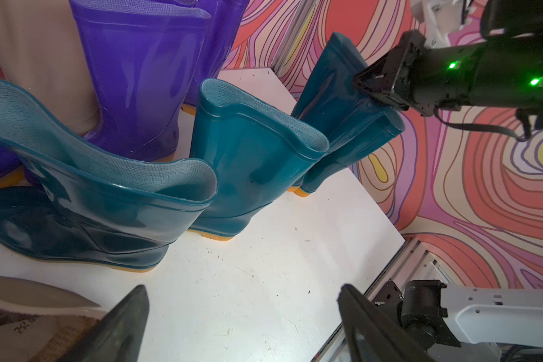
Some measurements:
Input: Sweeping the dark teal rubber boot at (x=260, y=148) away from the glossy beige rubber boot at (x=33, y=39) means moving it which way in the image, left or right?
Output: Right
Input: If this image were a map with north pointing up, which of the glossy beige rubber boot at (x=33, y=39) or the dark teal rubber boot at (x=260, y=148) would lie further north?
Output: The glossy beige rubber boot
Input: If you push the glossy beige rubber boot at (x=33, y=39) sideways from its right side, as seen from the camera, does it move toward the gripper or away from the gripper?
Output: Away from the gripper
